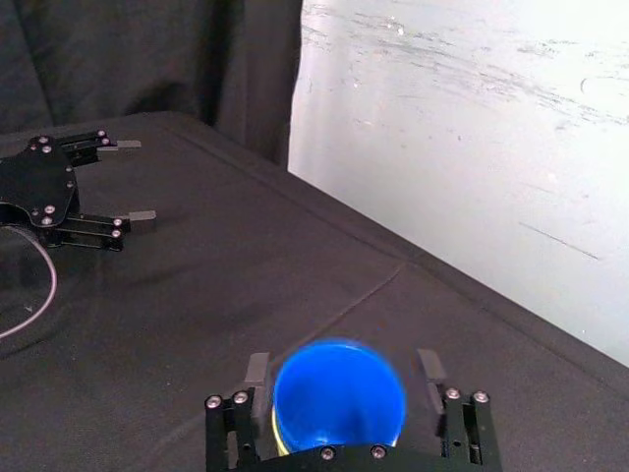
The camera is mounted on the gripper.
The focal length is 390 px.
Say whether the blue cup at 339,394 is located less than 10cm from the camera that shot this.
No

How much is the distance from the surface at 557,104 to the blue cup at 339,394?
52.3cm

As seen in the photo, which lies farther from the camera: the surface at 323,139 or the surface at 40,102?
The surface at 323,139

